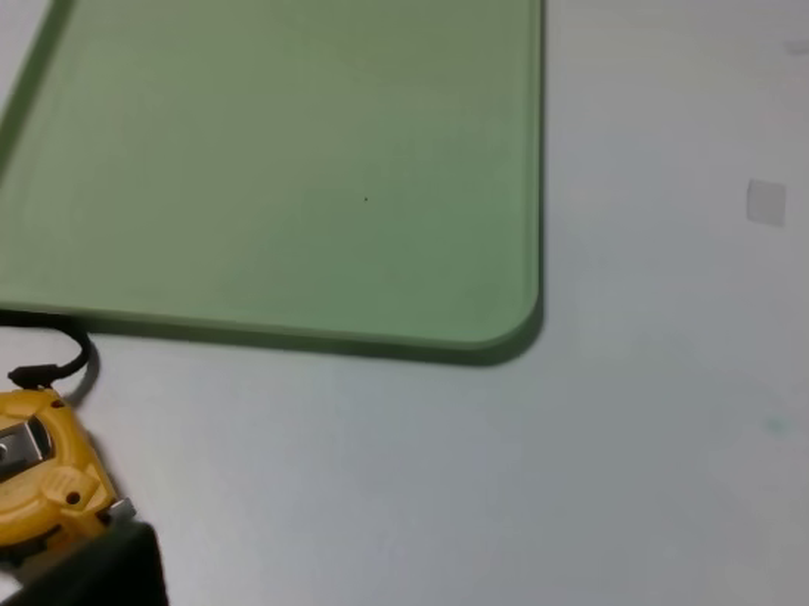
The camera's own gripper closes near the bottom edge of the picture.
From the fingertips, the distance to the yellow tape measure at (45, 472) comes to 0.273 m.
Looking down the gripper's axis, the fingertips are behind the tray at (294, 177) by 0.357 m.
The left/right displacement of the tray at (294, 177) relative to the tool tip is 0.096 m left.
